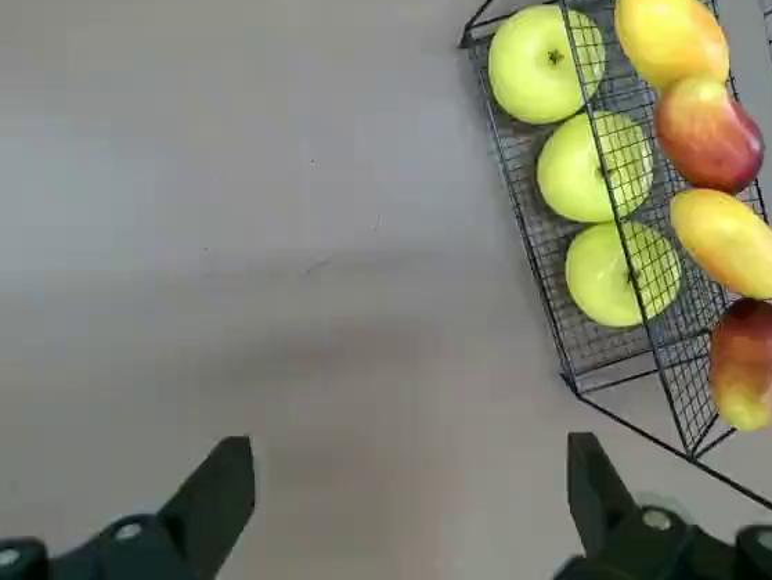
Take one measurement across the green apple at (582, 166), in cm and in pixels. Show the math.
Physical span ≈ 10.7 cm
Edge pixels: (537, 166), (652, 166)
Span in the image = 652 − 537 = 115 px
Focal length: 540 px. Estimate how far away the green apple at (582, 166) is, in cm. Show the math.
Depth = focal length × physical span / span in the image = 540 × 10.7 / 115 = 50.2 cm
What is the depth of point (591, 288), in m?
0.53
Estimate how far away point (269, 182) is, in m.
0.59
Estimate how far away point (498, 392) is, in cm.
62.2
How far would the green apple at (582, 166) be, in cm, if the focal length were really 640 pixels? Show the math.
Depth = focal length × physical span / span in the image = 640 × 10.7 / 115 = 59.5 cm
